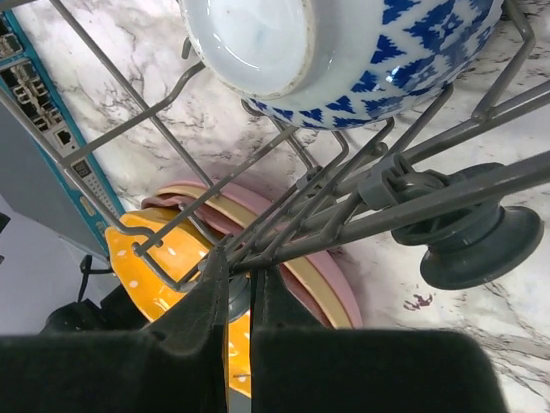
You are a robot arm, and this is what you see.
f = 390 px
Between point (177, 198) and point (517, 54), the more distant from the lens is point (177, 198).
The real-world distance between point (177, 198) and point (517, 54) is approximately nineteen centimetres.
Point (378, 349) appears at a camera distance of three centimetres.
The depth of point (9, 215) is sixty-three centimetres.
The camera is separated from point (180, 33) by twenty-two centimetres.
Taking depth into account, point (444, 314) and point (9, 215) are sixty-eight centimetres apart.
Measured from the camera, point (444, 314) is twenty-three centimetres away.
The z-distance from the camera to point (136, 140) is thirty-two centimetres.
